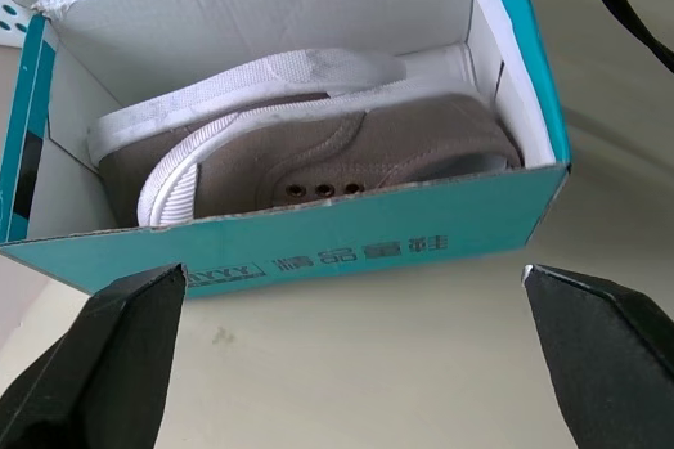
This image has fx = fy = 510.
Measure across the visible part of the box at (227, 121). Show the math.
True span: about 21.7 cm
Endpoints: (9, 121), (562, 121)
Span in the image = 562 - 9 = 553 px
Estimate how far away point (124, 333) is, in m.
0.071
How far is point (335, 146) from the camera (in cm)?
21.1
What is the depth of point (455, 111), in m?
0.207
